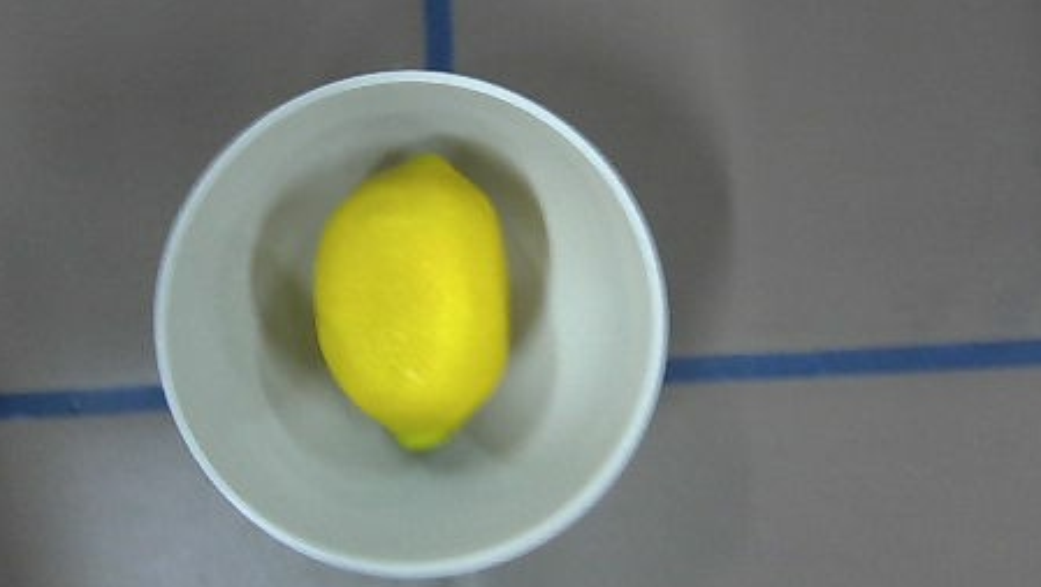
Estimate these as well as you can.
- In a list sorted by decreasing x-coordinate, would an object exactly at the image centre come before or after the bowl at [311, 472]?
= before
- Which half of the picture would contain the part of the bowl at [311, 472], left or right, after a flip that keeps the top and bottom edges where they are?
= right
